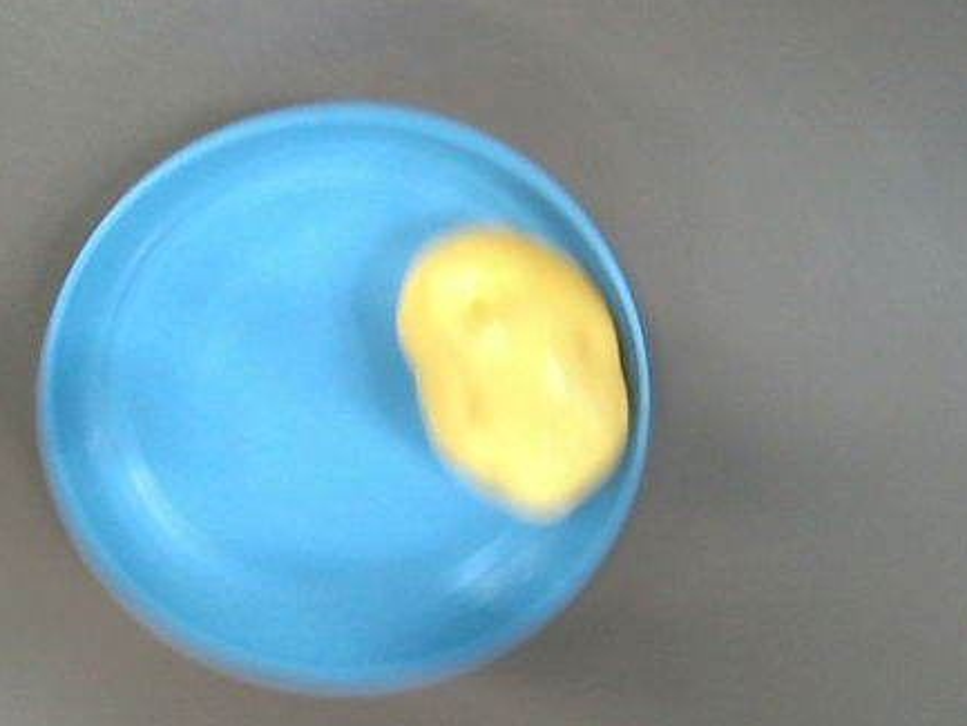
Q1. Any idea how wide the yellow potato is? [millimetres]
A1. 63

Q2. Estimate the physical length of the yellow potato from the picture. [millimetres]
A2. 94

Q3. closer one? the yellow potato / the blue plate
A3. yellow potato

